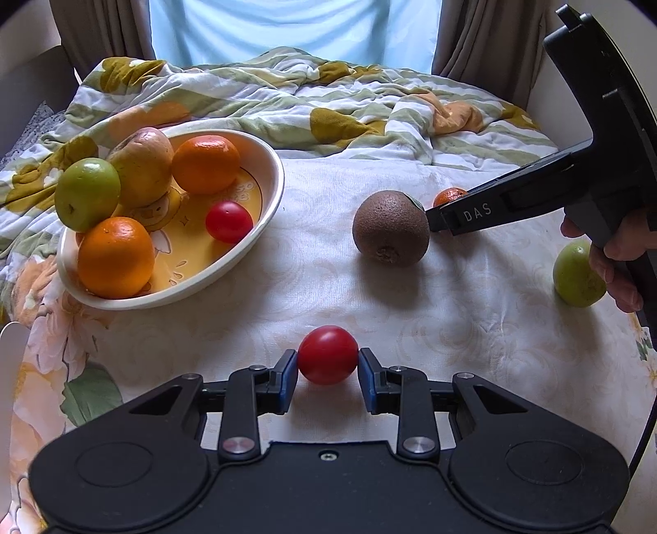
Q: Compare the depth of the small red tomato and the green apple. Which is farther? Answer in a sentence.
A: Between the small red tomato and the green apple, the object deeper in the scene is the green apple.
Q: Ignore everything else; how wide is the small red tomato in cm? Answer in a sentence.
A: For the small red tomato, the width is 3 cm.
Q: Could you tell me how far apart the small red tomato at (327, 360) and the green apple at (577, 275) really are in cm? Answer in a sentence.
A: Measured in 3D, the distance from the small red tomato to the green apple is 19 cm.
